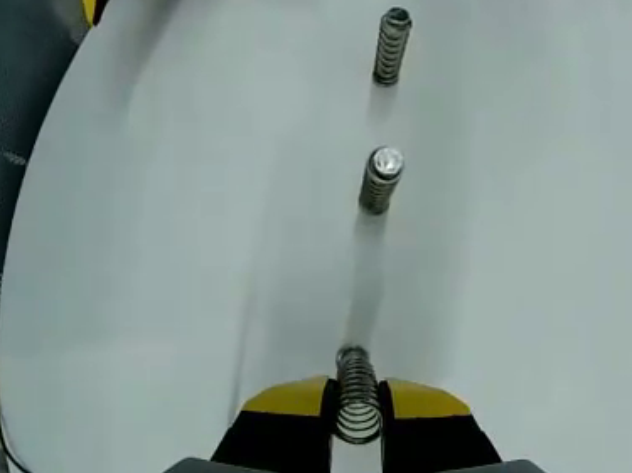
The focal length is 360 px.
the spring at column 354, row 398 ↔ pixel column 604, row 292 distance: 18 centimeters
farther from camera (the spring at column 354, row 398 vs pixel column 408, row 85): pixel column 408, row 85
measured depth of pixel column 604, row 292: 17 centimeters
